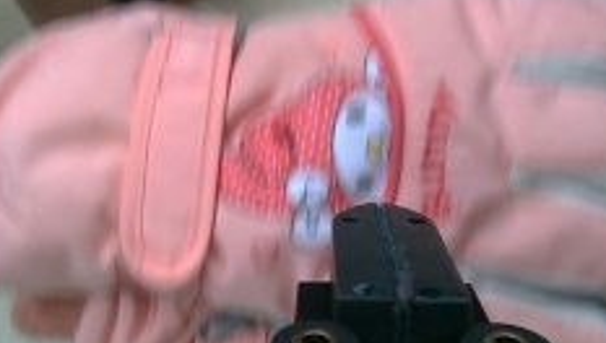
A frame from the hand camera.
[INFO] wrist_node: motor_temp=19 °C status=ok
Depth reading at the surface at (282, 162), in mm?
149 mm
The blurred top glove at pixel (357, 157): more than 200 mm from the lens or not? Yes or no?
no
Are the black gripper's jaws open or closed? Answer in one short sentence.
The gripper's jaws are closed.
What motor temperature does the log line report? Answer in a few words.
19 °C
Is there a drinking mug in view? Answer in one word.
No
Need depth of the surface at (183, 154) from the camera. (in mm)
149 mm
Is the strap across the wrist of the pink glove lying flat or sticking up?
Lying flat
